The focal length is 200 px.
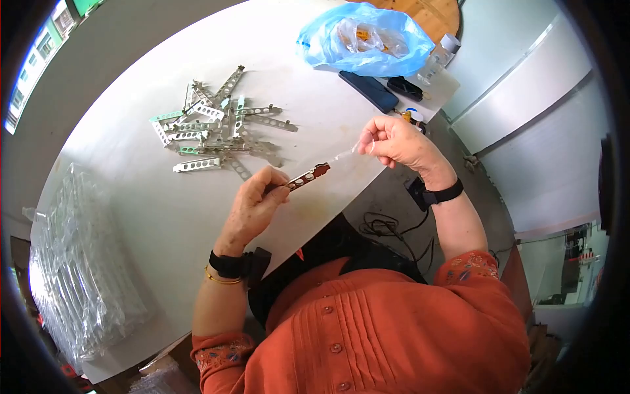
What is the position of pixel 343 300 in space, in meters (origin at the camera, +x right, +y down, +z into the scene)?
(0.051, 0.161, 0.243)

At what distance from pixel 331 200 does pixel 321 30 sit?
454mm

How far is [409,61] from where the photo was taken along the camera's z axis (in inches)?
15.42

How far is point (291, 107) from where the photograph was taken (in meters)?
0.433

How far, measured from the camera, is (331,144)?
41.3 centimetres

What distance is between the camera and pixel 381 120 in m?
0.310

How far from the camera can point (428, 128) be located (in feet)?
4.637

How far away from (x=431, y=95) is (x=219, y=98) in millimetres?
600

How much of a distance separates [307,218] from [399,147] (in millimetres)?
202

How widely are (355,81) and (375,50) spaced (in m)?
0.108

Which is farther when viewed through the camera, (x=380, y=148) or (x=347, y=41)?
(x=347, y=41)

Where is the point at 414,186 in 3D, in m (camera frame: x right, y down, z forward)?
(0.196, 0.004, 0.331)

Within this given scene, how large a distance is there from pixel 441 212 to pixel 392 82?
368 mm

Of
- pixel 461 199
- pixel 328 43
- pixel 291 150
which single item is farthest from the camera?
pixel 328 43

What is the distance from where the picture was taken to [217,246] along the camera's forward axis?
27.7 centimetres

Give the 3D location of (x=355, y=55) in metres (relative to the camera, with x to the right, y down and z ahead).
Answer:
(0.120, -0.315, 0.409)

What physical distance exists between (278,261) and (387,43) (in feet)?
2.171

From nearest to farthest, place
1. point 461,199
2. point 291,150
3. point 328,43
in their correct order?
point 461,199 < point 291,150 < point 328,43

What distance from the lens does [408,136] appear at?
26.9cm

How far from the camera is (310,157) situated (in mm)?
404

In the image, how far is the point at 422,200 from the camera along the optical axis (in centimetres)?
32.8

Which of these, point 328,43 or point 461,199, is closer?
point 461,199
